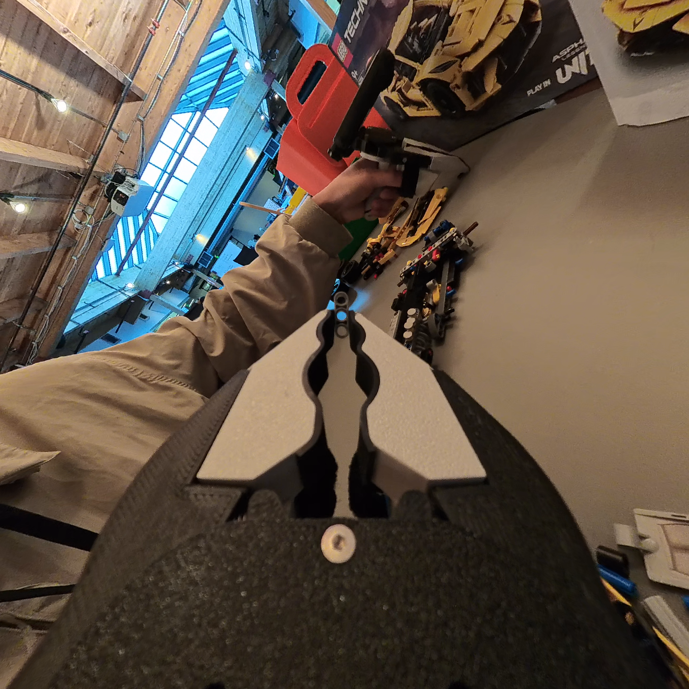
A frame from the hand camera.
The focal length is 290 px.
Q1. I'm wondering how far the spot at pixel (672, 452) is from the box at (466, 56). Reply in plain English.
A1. Approximately 46.1 cm.

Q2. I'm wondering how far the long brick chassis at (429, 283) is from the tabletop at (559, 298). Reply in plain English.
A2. Approximately 12.3 cm.

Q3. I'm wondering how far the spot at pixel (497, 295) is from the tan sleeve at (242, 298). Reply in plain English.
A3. Approximately 40.3 cm.

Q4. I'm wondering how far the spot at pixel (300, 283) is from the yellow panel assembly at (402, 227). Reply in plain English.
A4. Approximately 19.9 cm.

